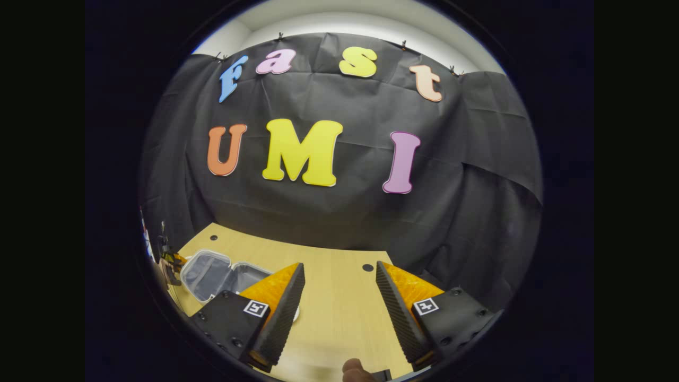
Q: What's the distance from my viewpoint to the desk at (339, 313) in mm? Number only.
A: 485
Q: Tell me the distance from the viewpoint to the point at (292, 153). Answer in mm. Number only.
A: 694
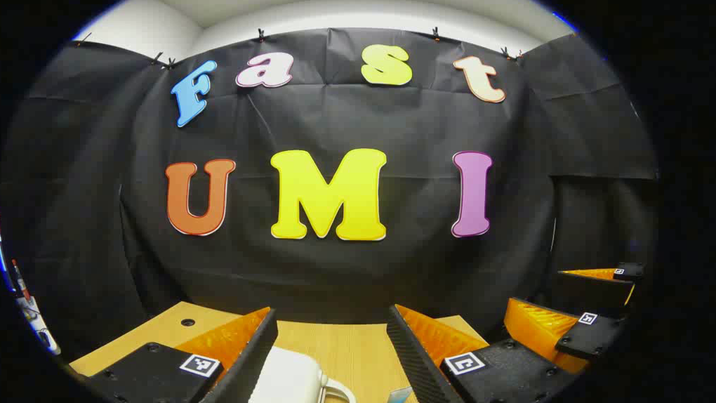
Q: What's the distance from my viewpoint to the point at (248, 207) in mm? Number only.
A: 619
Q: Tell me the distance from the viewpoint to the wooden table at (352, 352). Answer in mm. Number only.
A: 478
